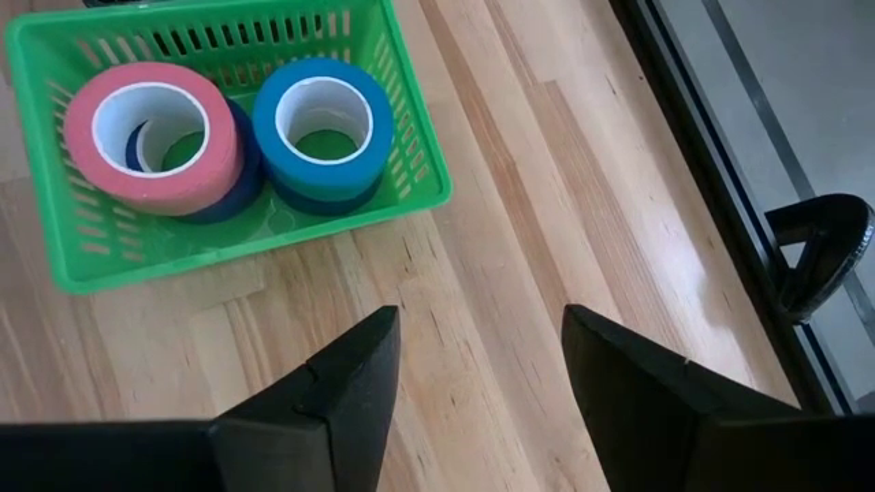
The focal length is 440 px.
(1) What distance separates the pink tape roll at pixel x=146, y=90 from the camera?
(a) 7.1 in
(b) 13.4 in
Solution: (a)
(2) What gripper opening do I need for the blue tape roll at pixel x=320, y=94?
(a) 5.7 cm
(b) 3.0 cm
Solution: (a)
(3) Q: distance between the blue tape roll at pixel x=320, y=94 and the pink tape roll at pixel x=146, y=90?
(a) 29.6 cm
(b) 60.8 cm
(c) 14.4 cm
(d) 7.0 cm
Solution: (d)
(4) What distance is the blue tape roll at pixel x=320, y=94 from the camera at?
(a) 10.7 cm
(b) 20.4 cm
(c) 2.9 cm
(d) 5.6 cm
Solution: (b)
